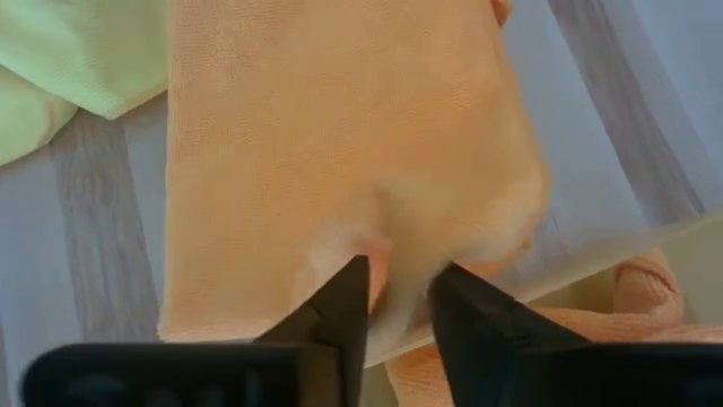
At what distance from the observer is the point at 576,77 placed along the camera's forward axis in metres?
0.203

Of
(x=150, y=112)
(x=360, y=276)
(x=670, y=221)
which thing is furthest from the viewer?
(x=150, y=112)

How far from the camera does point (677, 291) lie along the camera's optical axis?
13.9 centimetres

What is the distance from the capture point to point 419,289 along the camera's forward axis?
0.100m

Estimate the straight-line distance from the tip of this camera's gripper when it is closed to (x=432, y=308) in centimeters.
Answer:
1.6

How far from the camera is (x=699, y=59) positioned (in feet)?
0.654

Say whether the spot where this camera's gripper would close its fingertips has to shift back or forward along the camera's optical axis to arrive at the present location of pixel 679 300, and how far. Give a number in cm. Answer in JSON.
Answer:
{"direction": "forward", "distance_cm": 2.9}

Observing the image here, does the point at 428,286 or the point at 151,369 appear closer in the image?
the point at 151,369

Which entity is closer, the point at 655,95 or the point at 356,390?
the point at 356,390

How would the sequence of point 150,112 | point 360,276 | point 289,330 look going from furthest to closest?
point 150,112 → point 360,276 → point 289,330

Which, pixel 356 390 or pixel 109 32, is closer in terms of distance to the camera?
pixel 356 390

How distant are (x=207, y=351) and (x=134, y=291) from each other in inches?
8.01

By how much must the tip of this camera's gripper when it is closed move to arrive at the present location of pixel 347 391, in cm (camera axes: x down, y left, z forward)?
(1.5, 1.3, -4.3)

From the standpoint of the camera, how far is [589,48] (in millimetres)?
205

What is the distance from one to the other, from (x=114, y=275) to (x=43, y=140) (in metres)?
0.093

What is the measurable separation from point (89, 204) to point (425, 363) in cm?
20.5

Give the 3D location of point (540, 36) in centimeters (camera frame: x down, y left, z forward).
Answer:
(-9.6, -10.1, 20.8)

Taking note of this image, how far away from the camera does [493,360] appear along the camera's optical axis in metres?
0.064

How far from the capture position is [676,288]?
0.455 feet

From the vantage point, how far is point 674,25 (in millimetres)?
203

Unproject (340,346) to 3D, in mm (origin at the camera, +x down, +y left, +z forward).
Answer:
(22, 4, 58)

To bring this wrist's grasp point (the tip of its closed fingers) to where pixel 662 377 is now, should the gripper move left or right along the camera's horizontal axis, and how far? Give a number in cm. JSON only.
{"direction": "right", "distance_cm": 1.9}

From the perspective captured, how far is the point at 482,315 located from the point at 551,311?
10.0 cm

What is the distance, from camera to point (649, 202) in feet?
0.622

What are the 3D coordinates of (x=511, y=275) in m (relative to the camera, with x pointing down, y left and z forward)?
(0.036, -0.076, 0.189)

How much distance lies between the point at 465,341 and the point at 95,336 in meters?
0.213

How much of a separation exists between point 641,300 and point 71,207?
0.290 m
